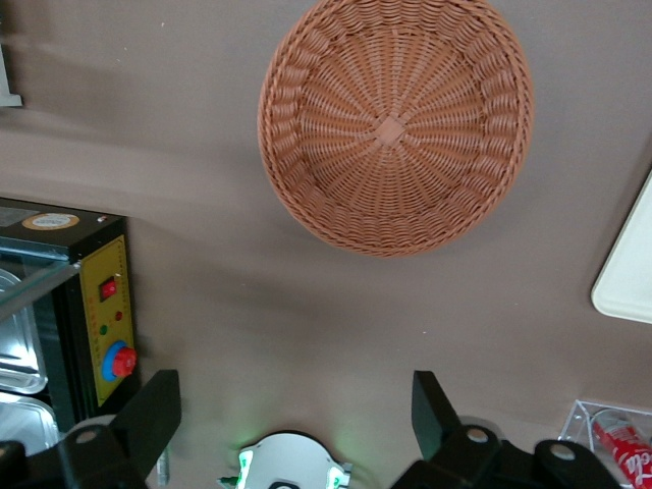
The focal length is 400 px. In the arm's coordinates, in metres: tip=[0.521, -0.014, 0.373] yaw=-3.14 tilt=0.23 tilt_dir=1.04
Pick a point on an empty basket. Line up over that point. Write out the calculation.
Empty basket: pixel (394, 128)
Spot straight below the gripper: (350, 190)
Gap right in the picture ≈ 0.052 m
Gap up in the picture ≈ 0.074 m
Picture right, in the arm's axes = (cos(yaw), sin(yaw)) = (cos(-3.14), sin(-3.14)) = (-1.000, -0.002)
Picture up, in the arm's axes = (-sin(yaw), cos(yaw)) = (0.002, -1.000)
Move = gap right · picture right + gap up · picture up = 0.052 · (-1.000, -0.002) + 0.074 · (0.002, -1.000) = (-0.052, -0.074) m
Goal = tip + move = (0.521, -0.014) + (-0.052, -0.074) = (0.469, -0.088) m
Distance to move = √((-0.052)² + (-0.074)²) = 0.090 m
Lined up before the move (within 0.02 m)? 0.090 ≥ 0.02, so no
